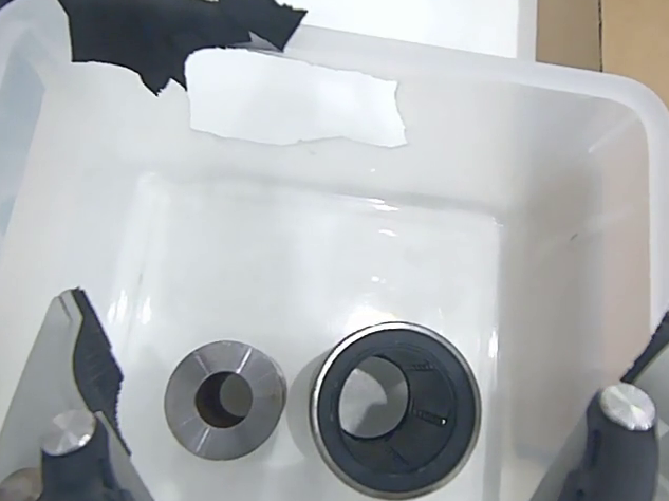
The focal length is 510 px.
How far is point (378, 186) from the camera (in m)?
0.226
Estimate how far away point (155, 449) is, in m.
0.203
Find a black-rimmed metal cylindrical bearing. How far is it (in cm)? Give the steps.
Location: (427, 446)
Endpoints: (395, 322), (395, 498)
Apparent size = 498 - 322 = 176 px
Real size ≈ 5.0 cm
Depth = focal length × real size / apparent size = 510 × 5.0 / 176 = 14.5 cm
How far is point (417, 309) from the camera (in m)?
0.226
